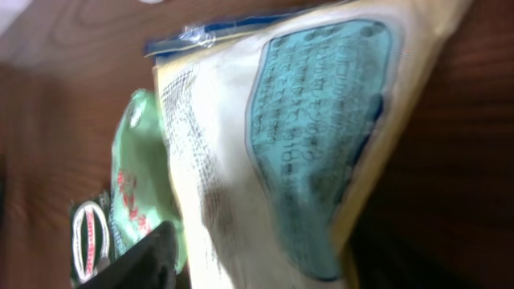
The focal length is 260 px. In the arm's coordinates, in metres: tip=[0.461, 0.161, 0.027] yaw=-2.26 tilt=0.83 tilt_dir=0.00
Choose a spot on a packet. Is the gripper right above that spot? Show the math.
Packet: at (287, 101)
Where the gripper would land: (254, 239)
Gap right in the picture: about 0.015 m
Gap up in the picture: about 0.049 m
Picture right, in the arm's axes = (cos(yaw), sin(yaw)) = (cos(-2.26), sin(-2.26)) = (-0.636, -0.772)
Picture up, in the arm's axes = (-sin(yaw), cos(yaw)) = (0.772, -0.636)
Move = gap right * picture right + gap up * picture up = 0.015 * (-0.636, -0.772) + 0.049 * (0.772, -0.636) = (0.028, -0.043) m
Goal = tip + move = (0.461, 0.161) + (0.028, -0.043) = (0.489, 0.118) m
Distance to move = sqrt(0.028^2 + (-0.043)^2) = 0.051 m
Lined up (within 0.02 m)? 0.051 >= 0.02, so no
